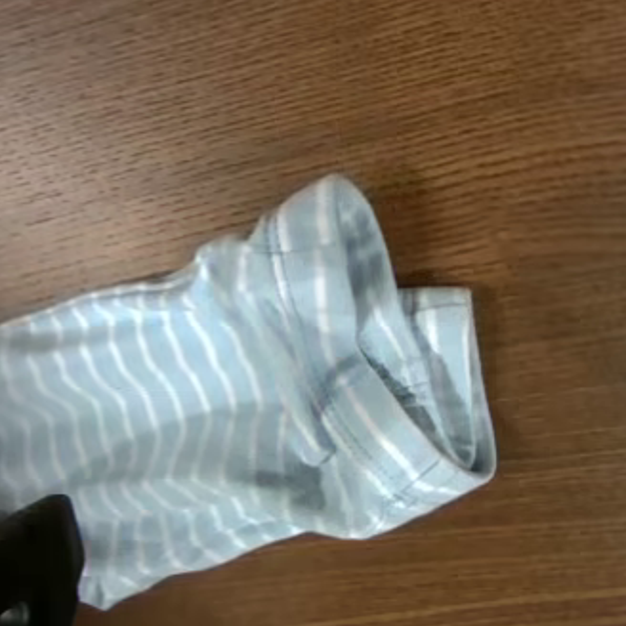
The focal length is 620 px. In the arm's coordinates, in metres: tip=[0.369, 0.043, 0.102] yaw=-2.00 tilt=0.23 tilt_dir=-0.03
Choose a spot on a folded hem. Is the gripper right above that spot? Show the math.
Folded hem: at (357, 359)
Where the gripper would land: (421, 343)
Offset right in the image ≈ -0.020 m
Offset up in the image ≈ -0.005 m
Image right, in the arm's axes = (cos(yaw), sin(yaw)) = (cos(-2.00), sin(-2.00)) = (-0.416, -0.909)
Image up, in the arm's axes = (-sin(yaw), cos(yaw)) = (0.909, -0.416)
Move = offset right · image right + offset up · image up = -0.020 · (-0.416, -0.909) + (-0.005) · (0.909, -0.416) = (0.004, 0.020) m
Goal = tip + move = (0.369, 0.043) + (0.004, 0.020) = (0.373, 0.063) m
Length of the move = √(0.004² + 0.020²) = 0.02040 m
Lined up (within 0.02 m)? 0.02040 ≥ 0.02, so no
